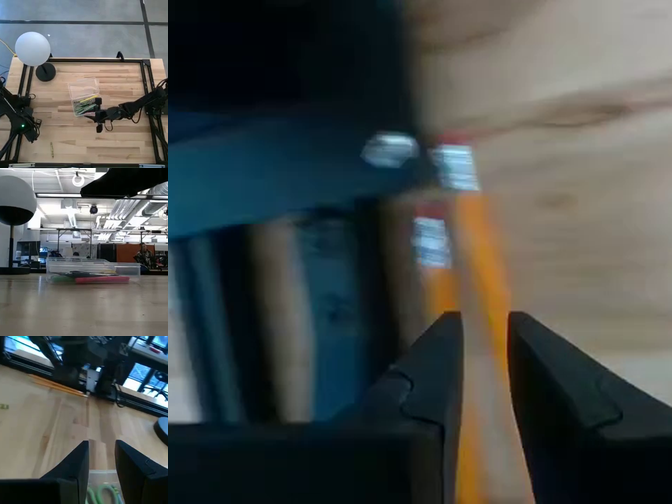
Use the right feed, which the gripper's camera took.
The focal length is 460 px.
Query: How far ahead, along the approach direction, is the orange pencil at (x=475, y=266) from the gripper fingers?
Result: The orange pencil at (x=475, y=266): 5.4 centimeters.
